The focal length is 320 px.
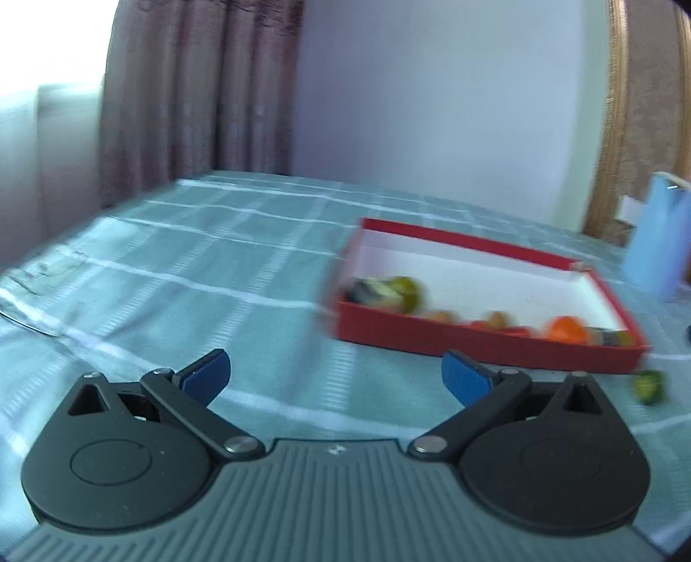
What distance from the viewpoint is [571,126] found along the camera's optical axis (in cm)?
83.1

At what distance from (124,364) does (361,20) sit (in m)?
1.350

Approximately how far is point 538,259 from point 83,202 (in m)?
1.015

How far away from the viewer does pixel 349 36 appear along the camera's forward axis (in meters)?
1.028

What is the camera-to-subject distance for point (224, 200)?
494 mm

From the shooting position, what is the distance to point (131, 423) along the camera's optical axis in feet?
0.194

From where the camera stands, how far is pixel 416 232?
377mm

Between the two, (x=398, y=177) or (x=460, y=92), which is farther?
(x=398, y=177)

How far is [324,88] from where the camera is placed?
115.9cm

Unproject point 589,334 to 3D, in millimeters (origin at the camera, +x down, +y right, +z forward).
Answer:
(52, 218, 211)

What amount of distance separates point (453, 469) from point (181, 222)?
0.433 m

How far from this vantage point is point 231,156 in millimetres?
988

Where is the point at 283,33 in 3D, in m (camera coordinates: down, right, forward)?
(-0.982, -0.221, 1.035)

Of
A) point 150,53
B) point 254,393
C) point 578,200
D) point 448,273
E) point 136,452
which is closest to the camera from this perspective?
point 136,452

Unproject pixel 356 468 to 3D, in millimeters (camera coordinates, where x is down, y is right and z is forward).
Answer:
(38, 4, 54)

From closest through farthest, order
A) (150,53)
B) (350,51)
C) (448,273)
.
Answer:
(448,273), (150,53), (350,51)

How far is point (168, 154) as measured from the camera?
0.787 meters

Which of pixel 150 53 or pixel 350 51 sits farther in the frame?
pixel 350 51

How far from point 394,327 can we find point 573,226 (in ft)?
3.622

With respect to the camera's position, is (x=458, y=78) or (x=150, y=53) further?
(x=458, y=78)

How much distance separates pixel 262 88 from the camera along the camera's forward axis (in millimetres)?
1078

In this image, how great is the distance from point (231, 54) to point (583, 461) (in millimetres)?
1143

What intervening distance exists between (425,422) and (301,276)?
0.600 feet
